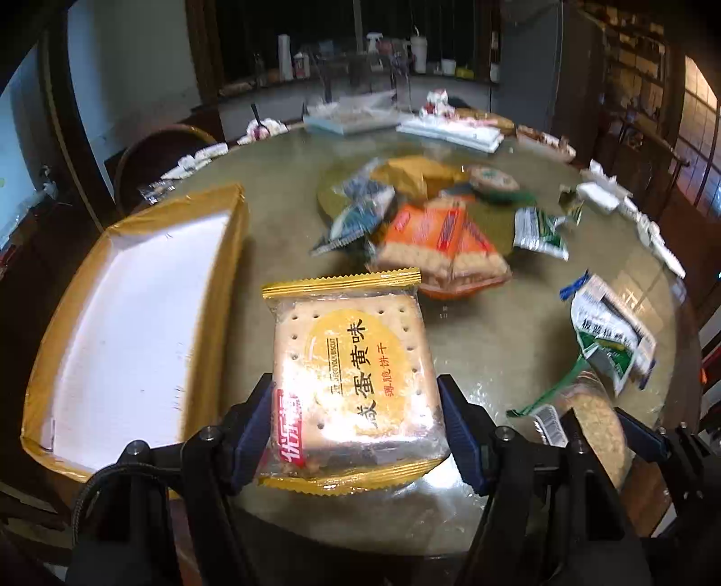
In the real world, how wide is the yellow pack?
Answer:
6.8 cm, roughly.
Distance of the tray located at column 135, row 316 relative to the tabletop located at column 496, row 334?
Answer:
Roughly 34.3 cm.
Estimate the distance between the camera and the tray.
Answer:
I'd estimate 20.9 cm.
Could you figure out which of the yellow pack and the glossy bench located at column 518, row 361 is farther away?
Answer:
The glossy bench, I'd say.
